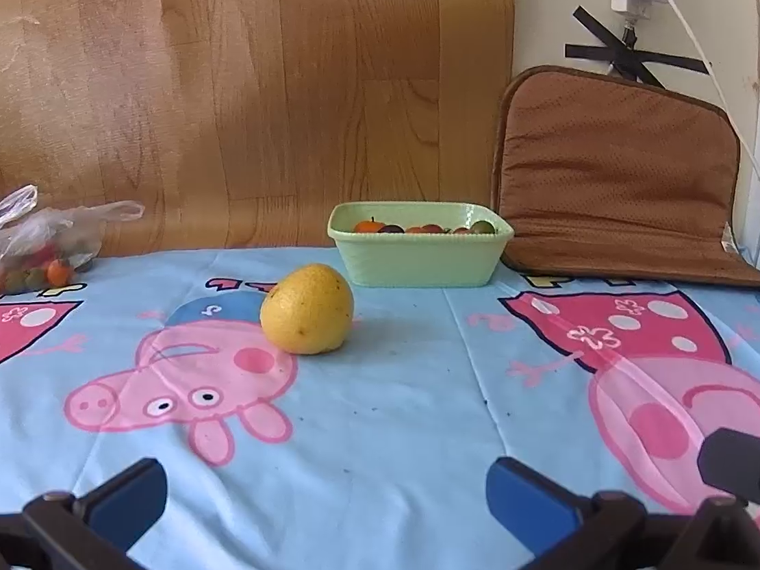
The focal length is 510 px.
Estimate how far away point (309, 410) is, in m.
0.303
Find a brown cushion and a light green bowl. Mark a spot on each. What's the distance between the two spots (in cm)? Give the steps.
Brown cushion: at (615, 175), depth ≈ 55.0 cm
Light green bowl: at (375, 257), depth ≈ 43.9 cm
Offset in the image plane ≈ 34.7 cm
Depth offset = 55.0 - 43.9 = 11.1 cm
Total distance = sqrt(offset in the image plane^2 + depth offset^2) = sqrt(34.7^2 + 11.1^2) = 36.4 cm
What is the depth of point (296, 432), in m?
0.285
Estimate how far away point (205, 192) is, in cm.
61.7
